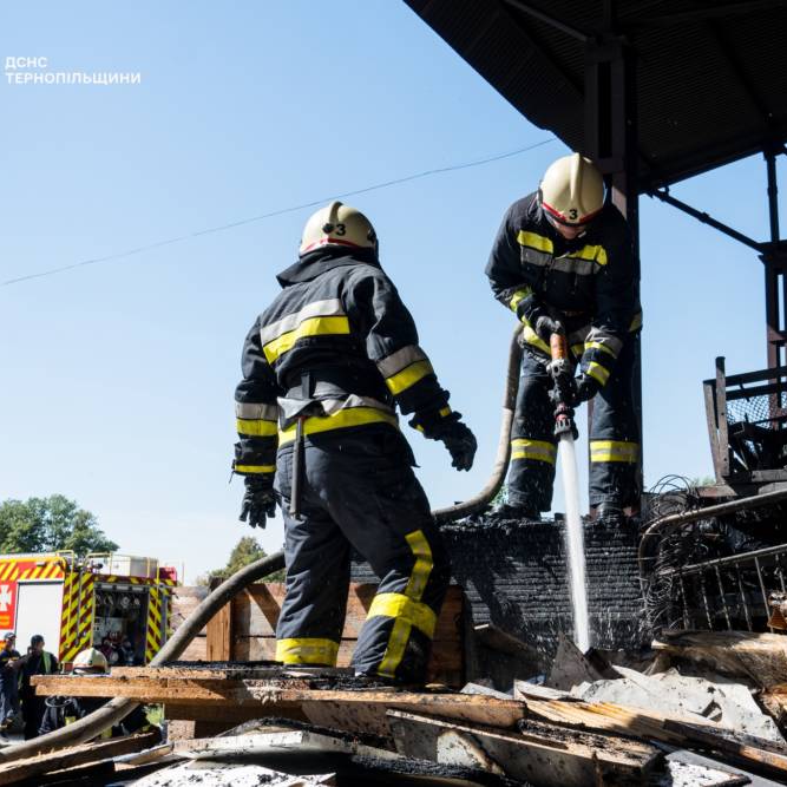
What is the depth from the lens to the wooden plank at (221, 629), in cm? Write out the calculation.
Opposite edges: (229, 600), (227, 661)
True size parallel to the image plane ≈ 30.0 cm
Apparent size = sqrt((229 - 227)^2 + (661 - 600)^2) = 61 px
Focal length ≈ 1080 px
Depth = focal length * true size / apparent size = 1080 * 30.0 / 61 = 531.1 cm
